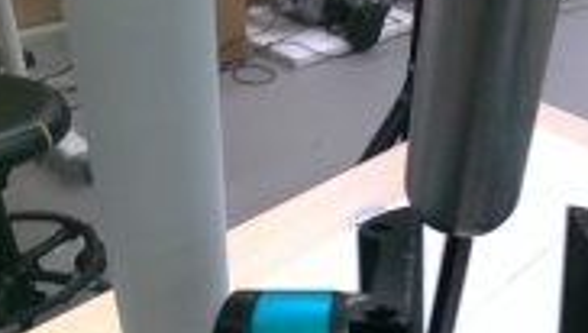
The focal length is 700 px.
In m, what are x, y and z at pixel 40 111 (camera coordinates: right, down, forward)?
(-0.382, -0.080, 1.188)

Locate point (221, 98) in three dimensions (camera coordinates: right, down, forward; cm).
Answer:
(-20.9, -20.3, 226.1)

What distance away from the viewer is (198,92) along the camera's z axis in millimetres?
105

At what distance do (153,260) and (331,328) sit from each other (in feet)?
0.140

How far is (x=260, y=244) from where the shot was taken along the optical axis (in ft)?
1.897

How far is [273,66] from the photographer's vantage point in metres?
2.474

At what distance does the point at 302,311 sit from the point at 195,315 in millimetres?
43

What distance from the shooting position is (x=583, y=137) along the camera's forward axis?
2.472 ft

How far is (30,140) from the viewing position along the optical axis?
1.139 meters

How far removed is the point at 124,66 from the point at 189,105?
1.0 centimetres

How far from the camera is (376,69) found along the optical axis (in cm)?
247.8

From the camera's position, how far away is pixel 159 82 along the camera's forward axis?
10.1cm

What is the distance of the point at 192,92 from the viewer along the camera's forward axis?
0.342 ft

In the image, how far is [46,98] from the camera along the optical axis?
122.9cm

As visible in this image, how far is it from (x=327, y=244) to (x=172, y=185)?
46.5 cm

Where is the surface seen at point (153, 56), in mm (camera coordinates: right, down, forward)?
(-18, -14, 99)

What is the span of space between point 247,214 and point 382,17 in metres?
1.150
